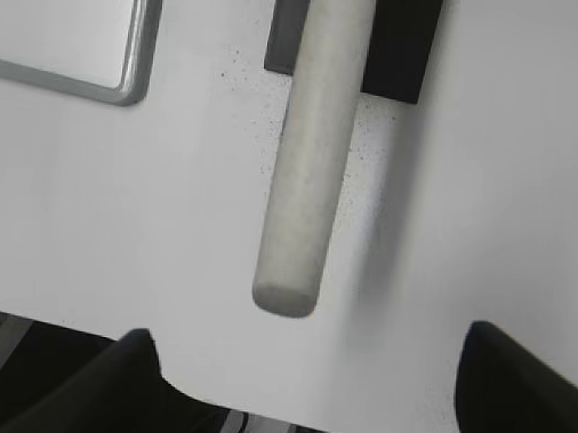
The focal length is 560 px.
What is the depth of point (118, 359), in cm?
10.0
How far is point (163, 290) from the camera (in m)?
0.305
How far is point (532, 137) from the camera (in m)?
0.276
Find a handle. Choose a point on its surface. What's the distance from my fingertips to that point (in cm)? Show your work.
Where the fingertips would meet: at (310, 370), depth: about 12.1 cm
Handle: at (338, 29), depth: about 14.0 cm
Ahead = object depth - fingertip depth = 14.0 - 12.1 = 1.9 cm
Right of the fingertips: about 0.7 cm
Down from the fingertips: about -8.1 cm
Straight-line distance = sqrt(ahead^2 + right^2 + down^2) = sqrt(1.9^2 + 0.7^2 + (-8.1)^2) = 8.3 cm
